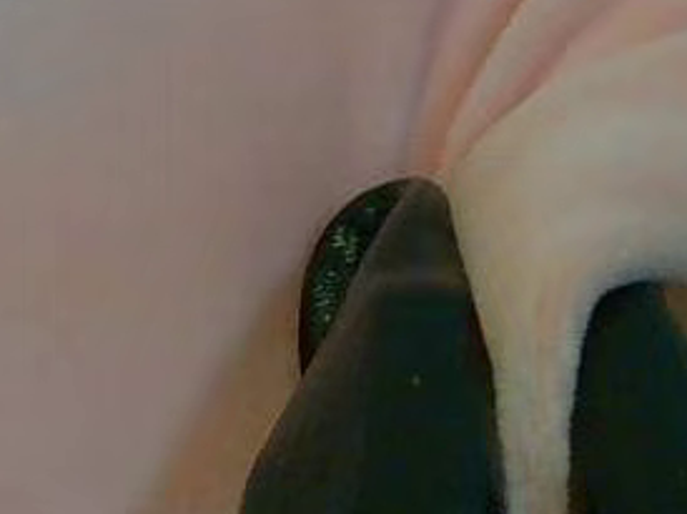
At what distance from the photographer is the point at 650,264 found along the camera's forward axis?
75 mm

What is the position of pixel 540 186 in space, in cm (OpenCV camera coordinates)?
(1.6, -0.6, 7.9)

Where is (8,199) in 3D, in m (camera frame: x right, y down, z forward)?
(-0.030, -0.005, 0.090)

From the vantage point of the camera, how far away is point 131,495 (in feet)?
0.305

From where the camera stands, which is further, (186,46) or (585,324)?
(186,46)

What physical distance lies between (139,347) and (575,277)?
4.3 centimetres

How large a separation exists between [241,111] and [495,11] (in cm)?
3.0

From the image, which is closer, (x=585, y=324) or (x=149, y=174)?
(x=585, y=324)

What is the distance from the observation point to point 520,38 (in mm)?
102

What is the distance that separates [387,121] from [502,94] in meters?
0.014

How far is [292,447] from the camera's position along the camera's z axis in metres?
0.067

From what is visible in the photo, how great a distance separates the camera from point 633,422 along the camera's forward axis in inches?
2.48

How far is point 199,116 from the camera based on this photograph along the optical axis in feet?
0.323

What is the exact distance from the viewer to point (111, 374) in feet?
0.307

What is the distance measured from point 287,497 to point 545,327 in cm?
2.0

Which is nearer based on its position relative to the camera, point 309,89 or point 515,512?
point 515,512

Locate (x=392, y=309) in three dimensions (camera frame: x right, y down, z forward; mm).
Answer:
(3, 4, 70)

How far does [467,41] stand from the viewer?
0.108 m

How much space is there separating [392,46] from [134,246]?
35mm

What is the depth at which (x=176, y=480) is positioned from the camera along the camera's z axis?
95mm
